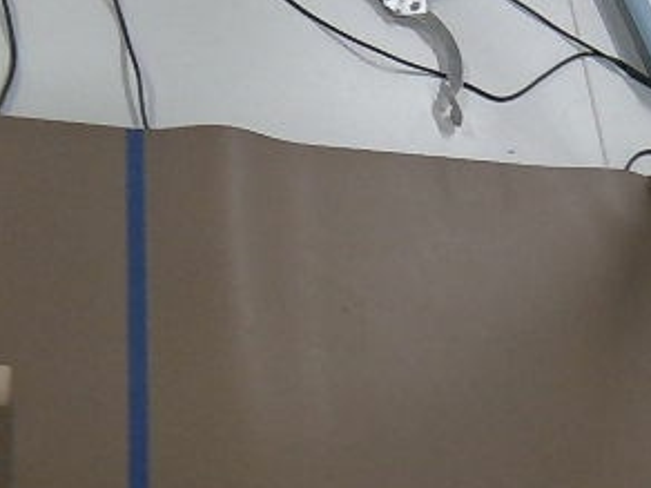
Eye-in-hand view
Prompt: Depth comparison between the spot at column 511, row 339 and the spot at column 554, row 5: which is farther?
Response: The spot at column 554, row 5

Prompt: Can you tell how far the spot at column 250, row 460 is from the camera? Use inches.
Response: 22.0 in

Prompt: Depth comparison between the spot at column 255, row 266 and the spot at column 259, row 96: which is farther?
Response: The spot at column 259, row 96

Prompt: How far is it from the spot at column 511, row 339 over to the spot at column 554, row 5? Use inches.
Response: 16.8 in

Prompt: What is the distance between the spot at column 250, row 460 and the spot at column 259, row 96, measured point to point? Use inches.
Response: 13.3 in

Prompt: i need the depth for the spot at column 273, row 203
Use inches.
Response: 25.1 in

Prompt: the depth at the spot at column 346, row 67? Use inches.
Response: 33.3 in

